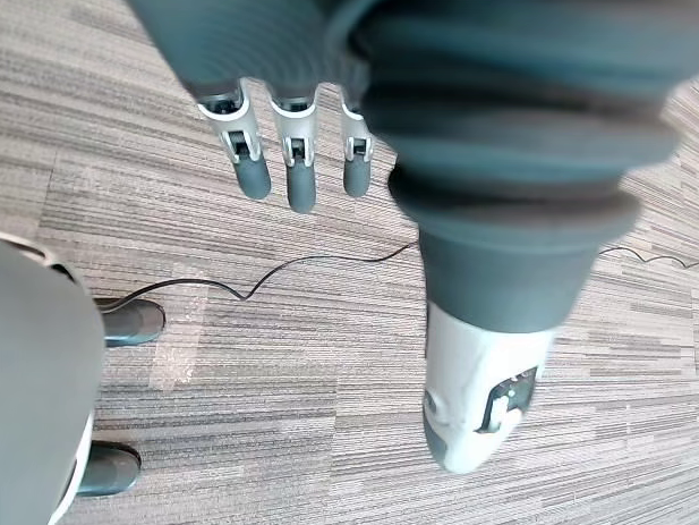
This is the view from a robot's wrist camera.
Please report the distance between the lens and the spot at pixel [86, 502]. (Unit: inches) 18.7 inches
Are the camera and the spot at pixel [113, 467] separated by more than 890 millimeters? Nope
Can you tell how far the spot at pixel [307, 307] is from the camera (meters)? 0.653 meters
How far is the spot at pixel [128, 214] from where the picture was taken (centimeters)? 53.3 centimeters
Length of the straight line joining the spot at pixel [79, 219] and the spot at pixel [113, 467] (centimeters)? 35.4 centimeters
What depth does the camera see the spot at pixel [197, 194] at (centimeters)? 58.1 centimeters
